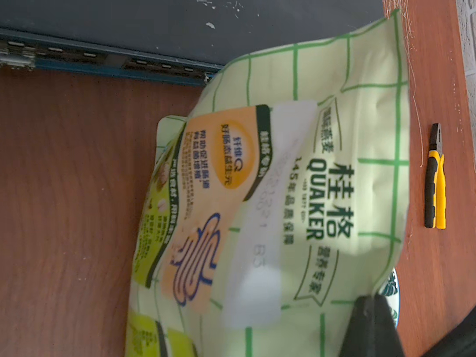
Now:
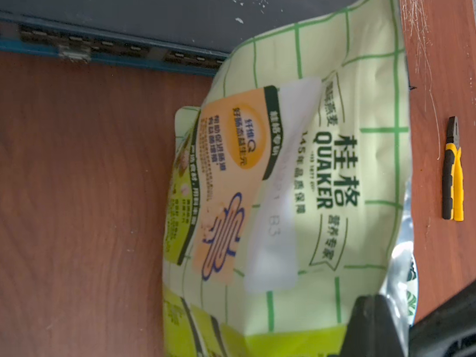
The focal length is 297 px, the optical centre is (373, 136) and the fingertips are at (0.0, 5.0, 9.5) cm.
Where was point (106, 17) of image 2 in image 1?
[53, 20]
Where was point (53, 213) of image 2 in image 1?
out of view
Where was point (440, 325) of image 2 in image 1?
out of view
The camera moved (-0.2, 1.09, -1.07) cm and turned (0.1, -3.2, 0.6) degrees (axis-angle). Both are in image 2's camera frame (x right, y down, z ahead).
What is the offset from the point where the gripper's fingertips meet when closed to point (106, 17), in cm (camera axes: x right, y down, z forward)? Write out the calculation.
In image 1: (53, 20)
Lens distortion: small
Corrected for the turn = (53, 20) rotated by (-0.1, 3.2, -0.6) degrees = (86, 30)
Disparity in x = 86 - 106 = -20 px
Pixels from centre = 86 - 373 = -287 px
Depth = (focal length · move right - pixels from centre · move ahead) / disparity = (297 · (-0.2) - (-287) · (-1.07)) / (-20) = (-59.4 - 307.09) / (-20) = -366.49 / (-20) = 18.3 cm
Right of the camera ≈ -16.5 cm
Down from the camera ≈ -6.9 cm
From the fingertips = (right, down, depth) - fingertips = (-16.5, -6.9, 18.3) - (0.0, 5.0, 9.5) = (-16.5, -11.9, 8.8) cm
Between the fingers? no
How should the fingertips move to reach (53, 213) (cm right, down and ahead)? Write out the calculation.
In image 1: out of view, so can't triangulate
Depth ≈ 17.8 cm
Right of the camera ≈ -19.3 cm
Down from the camera ≈ 4.3 cm
From the fingertips = (right, down, depth) - fingertips = (-19.3, 4.3, 17.8) - (0.0, 5.0, 9.5) = (-19.3, -0.7, 8.3) cm
Between the fingers? no
